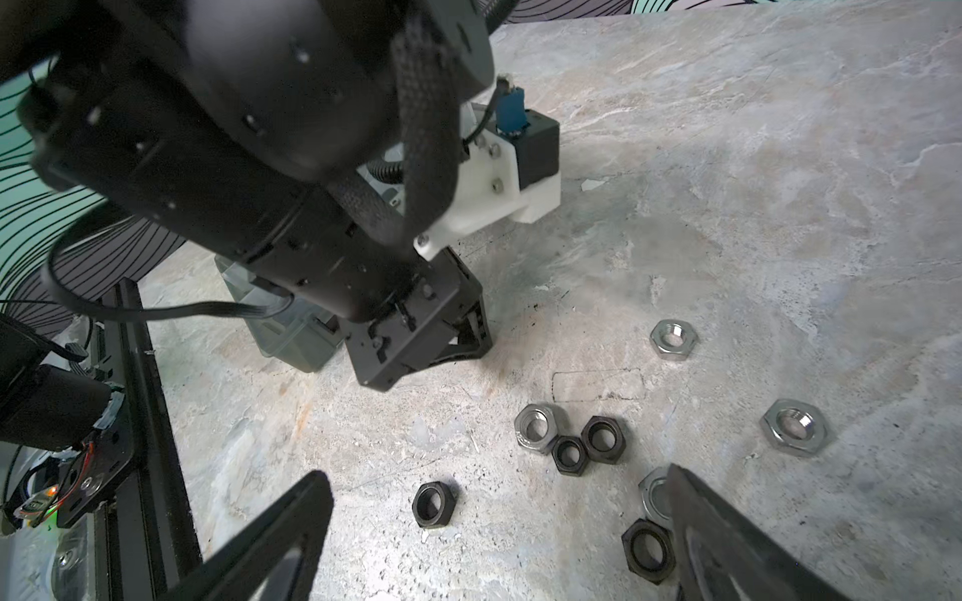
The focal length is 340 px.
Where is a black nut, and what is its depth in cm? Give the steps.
Pixel: (432, 512)
Edges: (412, 508), (455, 501)
Size in pixels = √((455 − 412)² + (508 − 501)²) = 44 px
True size ≈ 2.5 cm
Depth = focal length × true size ÷ size in pixels = 340 × 2.5 ÷ 44 = 19.3 cm
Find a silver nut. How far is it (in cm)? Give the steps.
Pixel: (793, 420)
Edges: (786, 452), (803, 402)
Size in pixels = √((803 − 786)² + (452 − 402)²) = 53 px
True size ≈ 2.4 cm
Depth = focal length × true size ÷ size in pixels = 340 × 2.4 ÷ 53 = 15.4 cm
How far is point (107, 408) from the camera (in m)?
0.327
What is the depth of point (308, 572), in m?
0.085
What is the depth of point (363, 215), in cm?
12.6
